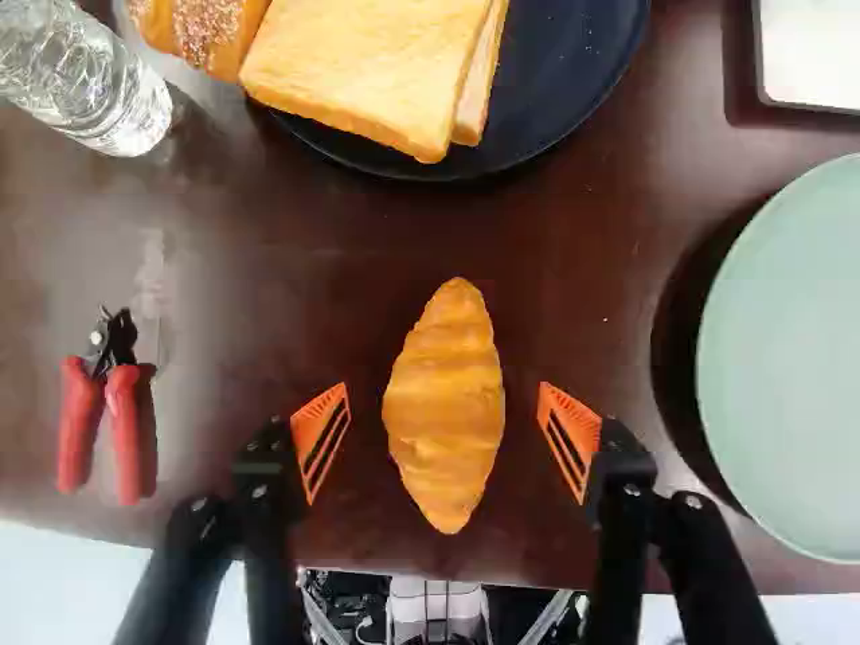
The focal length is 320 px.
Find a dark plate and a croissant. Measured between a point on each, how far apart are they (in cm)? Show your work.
Dark plate: pixel (569, 50), depth: about 18.5 cm
Croissant: pixel (444, 402), depth: about 15.5 cm
Gap across the image: about 21.5 cm
Depth gap = 18.5 - 15.5 = 3.0 cm
Total distance = sqrt(gap across the image^2 + depth gap^2) = sqrt(21.5^2 + 3.0^2) = 21.7 cm
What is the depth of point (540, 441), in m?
0.199
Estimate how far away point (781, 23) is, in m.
0.175
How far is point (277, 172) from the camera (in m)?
0.194
